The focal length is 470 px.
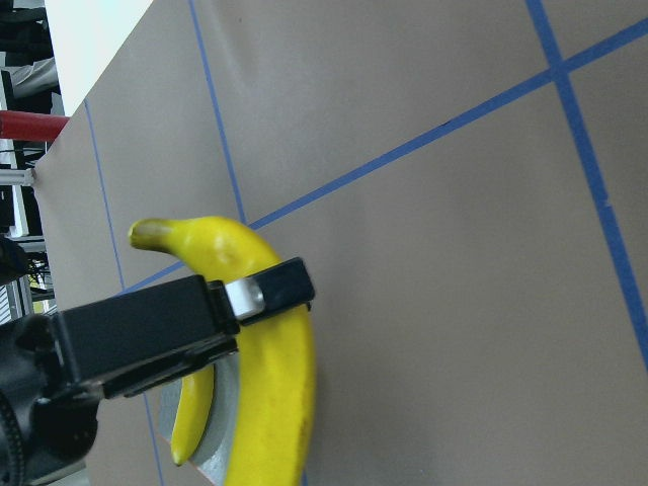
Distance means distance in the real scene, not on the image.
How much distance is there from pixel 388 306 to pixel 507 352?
0.122m

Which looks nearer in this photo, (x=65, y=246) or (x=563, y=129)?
(x=563, y=129)

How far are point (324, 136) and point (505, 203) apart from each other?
21.1 cm

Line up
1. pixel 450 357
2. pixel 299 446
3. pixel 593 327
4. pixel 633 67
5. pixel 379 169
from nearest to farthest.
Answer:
pixel 299 446, pixel 633 67, pixel 593 327, pixel 450 357, pixel 379 169

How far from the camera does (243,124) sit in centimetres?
59.9

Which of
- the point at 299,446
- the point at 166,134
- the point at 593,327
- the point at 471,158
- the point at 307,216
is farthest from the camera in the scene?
the point at 166,134

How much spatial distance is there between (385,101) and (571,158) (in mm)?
178

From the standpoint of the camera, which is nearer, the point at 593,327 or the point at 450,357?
the point at 593,327

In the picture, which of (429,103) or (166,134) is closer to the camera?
(429,103)

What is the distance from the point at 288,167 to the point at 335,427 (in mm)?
306

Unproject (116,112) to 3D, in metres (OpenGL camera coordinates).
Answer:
(-0.375, 0.232, -0.843)

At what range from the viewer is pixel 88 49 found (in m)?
1.150

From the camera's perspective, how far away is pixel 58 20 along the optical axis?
4.183ft

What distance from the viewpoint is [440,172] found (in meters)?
0.415

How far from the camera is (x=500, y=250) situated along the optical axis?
1.262 feet

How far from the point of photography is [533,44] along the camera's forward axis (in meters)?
0.353

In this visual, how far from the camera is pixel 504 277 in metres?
0.384

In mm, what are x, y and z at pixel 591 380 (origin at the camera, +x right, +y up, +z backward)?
(198, -103, -345)

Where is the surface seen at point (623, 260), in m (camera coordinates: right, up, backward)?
(0.208, -0.014, -0.325)

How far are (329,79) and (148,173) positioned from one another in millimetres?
422

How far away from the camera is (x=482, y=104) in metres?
0.384

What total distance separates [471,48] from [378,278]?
0.744ft

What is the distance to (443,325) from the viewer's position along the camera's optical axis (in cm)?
42.6
